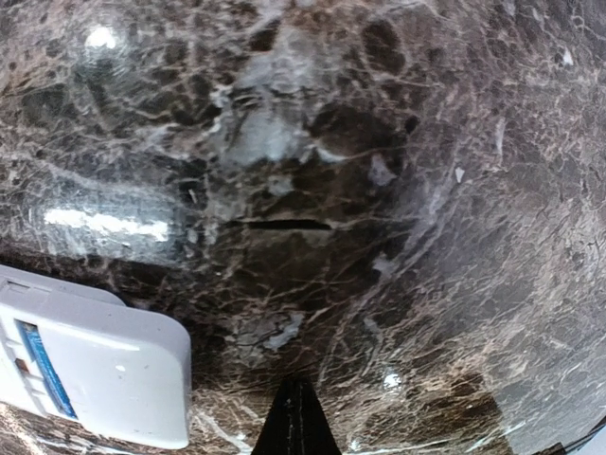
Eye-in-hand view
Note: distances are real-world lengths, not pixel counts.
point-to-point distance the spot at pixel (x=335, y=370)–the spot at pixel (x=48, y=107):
10.1 cm
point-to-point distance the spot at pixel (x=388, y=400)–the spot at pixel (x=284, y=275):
6.9 cm
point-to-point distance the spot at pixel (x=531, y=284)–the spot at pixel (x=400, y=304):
4.9 cm
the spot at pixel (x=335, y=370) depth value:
9.1 cm
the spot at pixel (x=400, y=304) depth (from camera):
8.1 cm
